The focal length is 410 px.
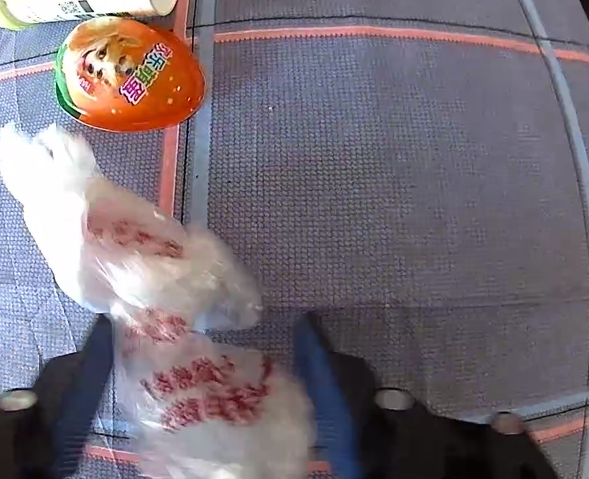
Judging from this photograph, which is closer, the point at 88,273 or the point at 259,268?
the point at 88,273

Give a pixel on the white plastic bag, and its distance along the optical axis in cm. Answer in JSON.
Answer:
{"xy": [185, 324], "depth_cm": 10.0}

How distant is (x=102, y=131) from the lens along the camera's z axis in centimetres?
14.1

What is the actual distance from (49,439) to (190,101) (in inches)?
4.71

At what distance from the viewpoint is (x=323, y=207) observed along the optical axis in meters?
0.14

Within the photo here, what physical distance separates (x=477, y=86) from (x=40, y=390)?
0.18 meters

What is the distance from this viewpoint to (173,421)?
0.293 ft

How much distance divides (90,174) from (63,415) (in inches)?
2.57

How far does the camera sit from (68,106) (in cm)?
12.8

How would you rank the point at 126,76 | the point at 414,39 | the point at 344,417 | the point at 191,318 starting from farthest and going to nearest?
the point at 414,39, the point at 126,76, the point at 191,318, the point at 344,417

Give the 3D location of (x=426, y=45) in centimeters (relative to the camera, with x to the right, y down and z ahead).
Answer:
(5.8, -7.8, 15.0)

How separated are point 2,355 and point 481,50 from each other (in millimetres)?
235

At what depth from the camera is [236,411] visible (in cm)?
9.1

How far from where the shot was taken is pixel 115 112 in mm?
127

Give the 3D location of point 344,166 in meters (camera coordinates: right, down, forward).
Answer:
(0.018, -0.025, 0.139)

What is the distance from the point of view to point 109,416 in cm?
12.1

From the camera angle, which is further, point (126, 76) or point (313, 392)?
point (126, 76)

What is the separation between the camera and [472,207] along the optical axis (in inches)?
5.41
